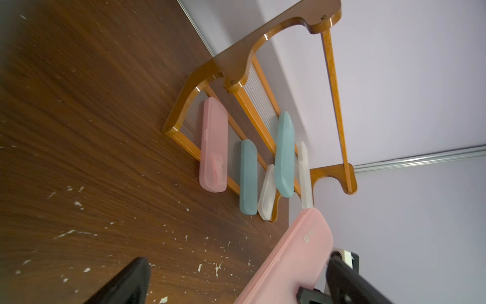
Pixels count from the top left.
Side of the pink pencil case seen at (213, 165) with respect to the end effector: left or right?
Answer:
left
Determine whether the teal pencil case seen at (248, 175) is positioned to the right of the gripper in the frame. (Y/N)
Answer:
Y
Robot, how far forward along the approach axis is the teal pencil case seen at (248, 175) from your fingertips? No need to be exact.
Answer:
0.38 metres
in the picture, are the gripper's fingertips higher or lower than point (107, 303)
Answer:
higher
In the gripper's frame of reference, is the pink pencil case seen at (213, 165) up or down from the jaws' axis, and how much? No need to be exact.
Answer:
down 0.08 metres
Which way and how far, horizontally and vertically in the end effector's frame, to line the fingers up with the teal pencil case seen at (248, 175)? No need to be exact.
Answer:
right 0.02 metres / down 0.17 metres
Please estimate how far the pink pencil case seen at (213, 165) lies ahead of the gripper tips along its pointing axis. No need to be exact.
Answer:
0.27 metres
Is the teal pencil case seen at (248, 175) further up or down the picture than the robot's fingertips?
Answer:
up
